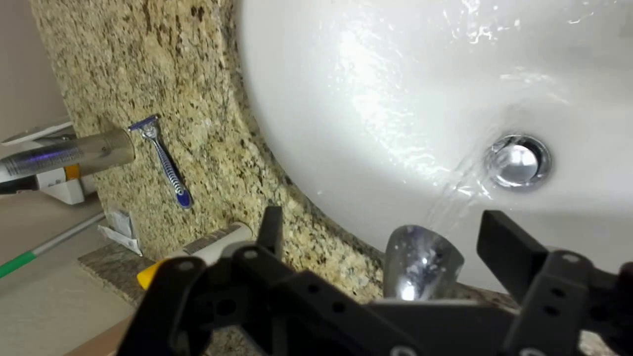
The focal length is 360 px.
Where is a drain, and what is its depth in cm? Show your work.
Pixel: (517, 163)
Edges: (518, 134), (518, 189)
Apparent span = 189 - 134 = 55 px
Real span ~ 5.1 cm
Depth = focal length * real span / apparent span = 360 * 5.1 / 55 = 33.4 cm
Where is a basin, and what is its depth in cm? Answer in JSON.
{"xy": [392, 83], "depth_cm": 35.7}
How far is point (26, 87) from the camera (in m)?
1.47
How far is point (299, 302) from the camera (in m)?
0.09
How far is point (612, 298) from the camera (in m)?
0.11
